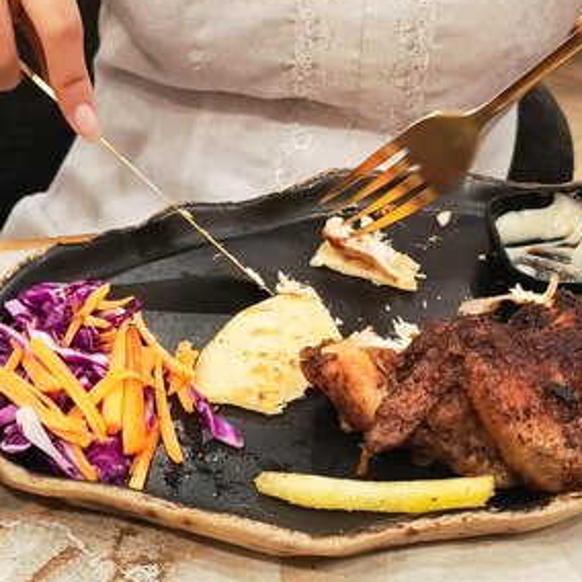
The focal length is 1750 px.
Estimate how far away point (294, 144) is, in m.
0.82
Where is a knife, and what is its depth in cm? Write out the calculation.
Location: (156, 189)
Edges: (19, 64), (271, 292)
Span in the image = √((271 - 19)² + (292 - 64)²) = 340 px
Real span ≈ 14.1 cm
Depth = focal length · real span / span in the image = 1750 · 14.1 / 340 = 72.6 cm
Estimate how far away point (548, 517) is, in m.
0.62
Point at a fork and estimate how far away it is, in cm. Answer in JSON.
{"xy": [433, 152], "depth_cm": 71.3}
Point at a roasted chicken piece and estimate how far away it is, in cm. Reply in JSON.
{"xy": [482, 390], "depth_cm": 63.2}
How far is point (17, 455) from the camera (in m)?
0.63
